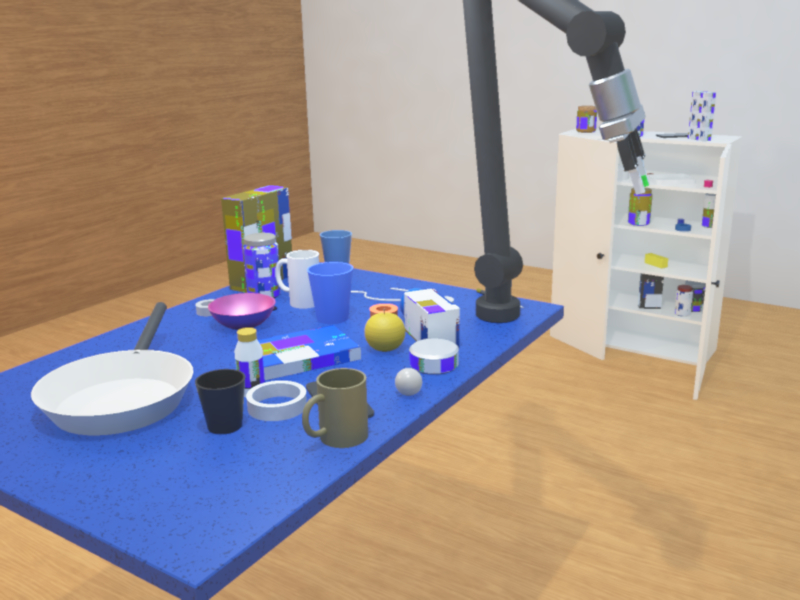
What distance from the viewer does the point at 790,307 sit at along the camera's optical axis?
3826mm

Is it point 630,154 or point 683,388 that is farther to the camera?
point 683,388

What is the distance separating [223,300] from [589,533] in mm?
1226

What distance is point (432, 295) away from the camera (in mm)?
1491

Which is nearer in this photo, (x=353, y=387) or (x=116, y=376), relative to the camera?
(x=353, y=387)

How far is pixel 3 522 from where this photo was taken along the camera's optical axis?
7.474ft

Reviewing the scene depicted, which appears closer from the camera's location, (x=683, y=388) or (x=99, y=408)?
(x=99, y=408)

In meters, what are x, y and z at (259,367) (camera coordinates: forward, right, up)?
(1.267, -0.225, -0.108)

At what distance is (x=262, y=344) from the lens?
4.661 ft

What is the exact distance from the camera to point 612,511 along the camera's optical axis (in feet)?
7.443

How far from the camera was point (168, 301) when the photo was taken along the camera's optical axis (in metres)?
4.097

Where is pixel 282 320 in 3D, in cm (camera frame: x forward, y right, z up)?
(160.5, -23.9, -4.2)

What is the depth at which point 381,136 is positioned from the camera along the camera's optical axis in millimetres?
4886

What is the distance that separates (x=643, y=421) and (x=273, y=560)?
1396 mm

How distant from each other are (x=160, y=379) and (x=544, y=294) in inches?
117.51

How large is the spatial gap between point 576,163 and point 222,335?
2.058 m

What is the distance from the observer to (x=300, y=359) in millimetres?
1354
